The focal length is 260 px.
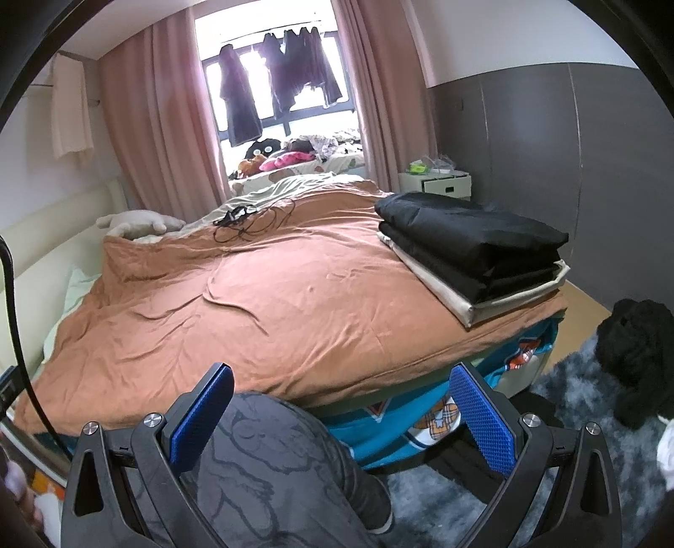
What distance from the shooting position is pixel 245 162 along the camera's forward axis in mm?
1953

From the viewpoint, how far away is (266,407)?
0.299m

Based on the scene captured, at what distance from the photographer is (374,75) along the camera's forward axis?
1365 mm

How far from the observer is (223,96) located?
153.1cm

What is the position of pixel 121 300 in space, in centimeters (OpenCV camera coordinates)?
(-93.7, 3.7, 83.0)

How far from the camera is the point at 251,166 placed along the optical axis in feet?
6.381

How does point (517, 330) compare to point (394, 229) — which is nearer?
point (517, 330)

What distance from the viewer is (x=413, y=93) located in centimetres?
150.1

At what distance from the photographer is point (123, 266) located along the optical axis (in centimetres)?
92.8

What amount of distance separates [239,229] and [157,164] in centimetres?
118.2

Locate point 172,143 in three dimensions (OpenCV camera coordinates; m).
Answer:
(-1.200, -1.057, 1.351)

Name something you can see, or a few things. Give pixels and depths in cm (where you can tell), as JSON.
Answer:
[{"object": "grey rug", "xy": [560, 405]}, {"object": "white nightstand", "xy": [438, 184], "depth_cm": 151.9}, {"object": "black garment", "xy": [636, 350]}]

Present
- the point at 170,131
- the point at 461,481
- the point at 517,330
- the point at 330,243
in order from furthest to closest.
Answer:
the point at 170,131 > the point at 330,243 > the point at 461,481 > the point at 517,330

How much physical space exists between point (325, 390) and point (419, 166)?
1.702m

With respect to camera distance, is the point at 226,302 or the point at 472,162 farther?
the point at 472,162

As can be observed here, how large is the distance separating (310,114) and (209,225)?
188.3 cm

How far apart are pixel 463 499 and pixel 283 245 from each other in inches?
37.21

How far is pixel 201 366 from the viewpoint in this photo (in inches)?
16.32
